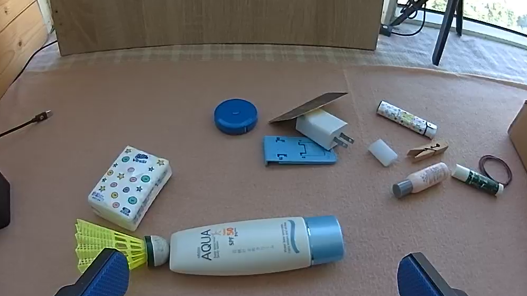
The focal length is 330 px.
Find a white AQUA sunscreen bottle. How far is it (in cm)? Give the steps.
Position in the image: (272, 244)
Edge pixels: (169, 254), (342, 239)
Apparent size = √((342 − 169)² + (254 − 239)²) = 174 px
Physical size ≈ 14.1 cm
Depth = focal length × physical size / apparent size = 330 × 14.1 / 174 = 26.7 cm
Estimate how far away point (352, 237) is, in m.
0.283
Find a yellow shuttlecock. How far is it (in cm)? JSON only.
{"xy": [93, 238], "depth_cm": 21.9}
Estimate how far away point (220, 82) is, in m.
0.425
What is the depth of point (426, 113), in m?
0.399
